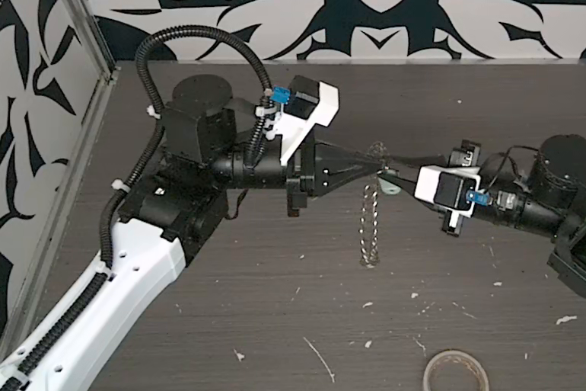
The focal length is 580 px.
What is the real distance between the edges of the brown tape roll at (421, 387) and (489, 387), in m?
0.10
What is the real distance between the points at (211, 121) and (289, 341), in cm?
47.1
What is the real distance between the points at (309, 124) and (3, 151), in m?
0.65
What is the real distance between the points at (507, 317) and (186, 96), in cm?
61.7
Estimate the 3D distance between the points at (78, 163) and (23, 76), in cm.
21.6
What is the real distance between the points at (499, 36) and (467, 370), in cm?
68.4
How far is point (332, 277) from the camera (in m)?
0.93
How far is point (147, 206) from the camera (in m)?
0.54
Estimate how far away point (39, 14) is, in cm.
103.2
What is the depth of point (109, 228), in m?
0.51
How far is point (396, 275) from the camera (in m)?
0.93
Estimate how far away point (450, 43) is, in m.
1.24
